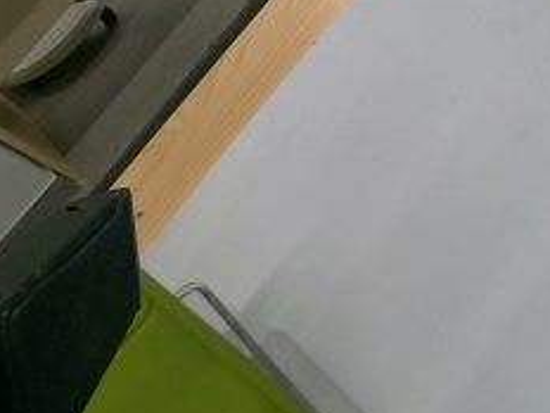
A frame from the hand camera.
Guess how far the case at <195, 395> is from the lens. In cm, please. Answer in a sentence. The range from the camera to the case at <195, 395> is 20.9 cm.
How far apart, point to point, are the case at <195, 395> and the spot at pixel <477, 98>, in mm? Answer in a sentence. The case at <195, 395> and the spot at pixel <477, 98> are 202 mm apart.
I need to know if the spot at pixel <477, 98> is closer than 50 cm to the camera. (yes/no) Yes
